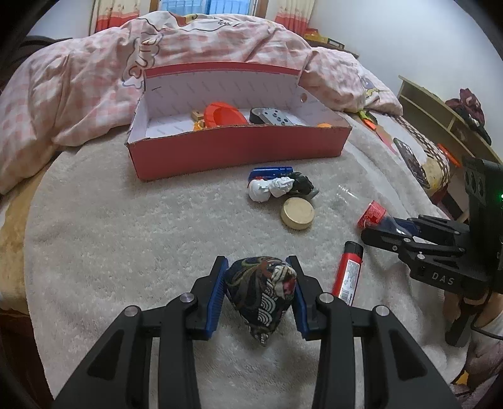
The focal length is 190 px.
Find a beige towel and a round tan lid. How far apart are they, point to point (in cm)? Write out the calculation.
Beige towel: at (125, 226), depth ≈ 14.3 cm
Round tan lid: at (297, 214), depth ≈ 16.8 cm
Difference across the image ≈ 15.3 cm
Depth difference = 16.8 - 14.3 = 2.5 cm
Total distance = √(difference across the image² + depth difference²) = √(15.3² + 2.5²) = 15.5 cm
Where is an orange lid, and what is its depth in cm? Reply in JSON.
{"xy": [223, 114], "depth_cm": 22.8}
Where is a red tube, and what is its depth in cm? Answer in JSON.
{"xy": [347, 273], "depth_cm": 13.9}
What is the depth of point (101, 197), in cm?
15.6
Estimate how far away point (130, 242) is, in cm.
13.6
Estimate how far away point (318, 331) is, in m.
0.063
